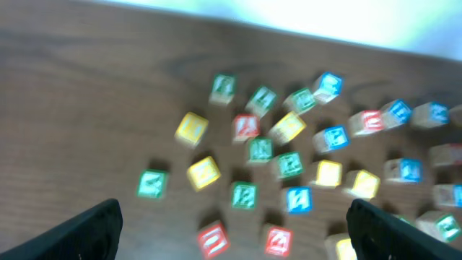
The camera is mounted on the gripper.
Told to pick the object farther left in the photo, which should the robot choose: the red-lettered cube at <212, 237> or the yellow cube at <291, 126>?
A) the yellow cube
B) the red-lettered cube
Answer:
B
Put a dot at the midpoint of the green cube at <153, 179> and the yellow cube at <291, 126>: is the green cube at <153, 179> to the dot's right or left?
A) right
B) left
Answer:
B
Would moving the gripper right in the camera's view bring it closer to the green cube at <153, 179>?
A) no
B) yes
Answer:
A
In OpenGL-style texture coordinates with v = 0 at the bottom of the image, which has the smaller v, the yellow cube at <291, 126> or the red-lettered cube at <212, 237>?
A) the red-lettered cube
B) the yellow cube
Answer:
A
